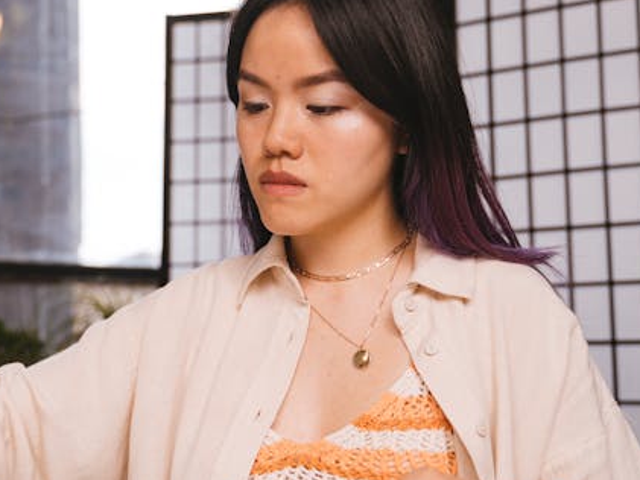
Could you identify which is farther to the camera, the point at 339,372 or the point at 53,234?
the point at 53,234

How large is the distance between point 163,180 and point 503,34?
1349 mm

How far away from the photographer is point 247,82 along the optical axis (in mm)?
1319

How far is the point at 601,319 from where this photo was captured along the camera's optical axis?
3102mm

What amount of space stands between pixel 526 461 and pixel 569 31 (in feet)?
7.36

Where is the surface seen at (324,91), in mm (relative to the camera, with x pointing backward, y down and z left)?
(-1292, -178, -5)

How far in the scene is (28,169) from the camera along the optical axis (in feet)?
13.2

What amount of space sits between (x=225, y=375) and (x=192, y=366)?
6 cm

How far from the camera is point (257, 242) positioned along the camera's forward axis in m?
1.57

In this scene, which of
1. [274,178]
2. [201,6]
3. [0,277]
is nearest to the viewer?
[274,178]

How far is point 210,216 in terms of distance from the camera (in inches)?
159

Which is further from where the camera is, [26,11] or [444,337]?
[26,11]

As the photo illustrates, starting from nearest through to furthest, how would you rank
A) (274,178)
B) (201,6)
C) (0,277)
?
1. (274,178)
2. (0,277)
3. (201,6)

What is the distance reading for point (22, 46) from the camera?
4.04 meters

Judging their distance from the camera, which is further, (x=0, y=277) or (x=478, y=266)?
(x=0, y=277)

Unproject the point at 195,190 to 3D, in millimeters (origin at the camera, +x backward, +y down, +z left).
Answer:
(-4070, -189, 477)

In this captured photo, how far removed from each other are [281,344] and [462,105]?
0.39 metres

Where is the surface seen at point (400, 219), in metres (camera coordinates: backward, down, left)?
(-1.50, -0.03, -0.11)

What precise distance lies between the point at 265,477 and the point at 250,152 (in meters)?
0.39

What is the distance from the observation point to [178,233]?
160 inches

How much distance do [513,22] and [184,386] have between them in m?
2.27

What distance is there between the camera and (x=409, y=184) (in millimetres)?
1443

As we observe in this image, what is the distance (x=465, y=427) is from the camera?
1234mm
